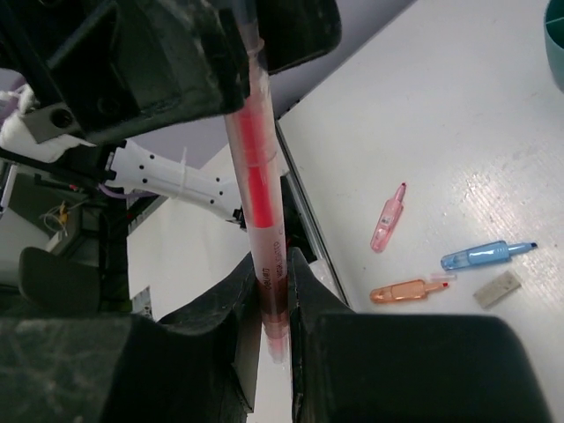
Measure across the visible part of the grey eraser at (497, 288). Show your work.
True span ≈ 5.5 cm
Endpoints: (478, 303), (515, 276)
Span in pixels = √((515 - 478)² + (303 - 276)²) = 46 px
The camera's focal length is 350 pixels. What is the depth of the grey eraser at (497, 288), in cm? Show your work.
Distance from the camera = focal length × true span / span in pixels = 350 × 5.5 / 46 = 41.8 cm
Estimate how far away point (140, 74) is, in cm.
8.2
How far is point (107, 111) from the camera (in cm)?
9.6
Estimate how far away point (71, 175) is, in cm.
41.7
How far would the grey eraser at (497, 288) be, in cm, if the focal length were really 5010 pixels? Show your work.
Distance from the camera = focal length × true span / span in pixels = 5010 × 5.5 / 46 = 599.0 cm
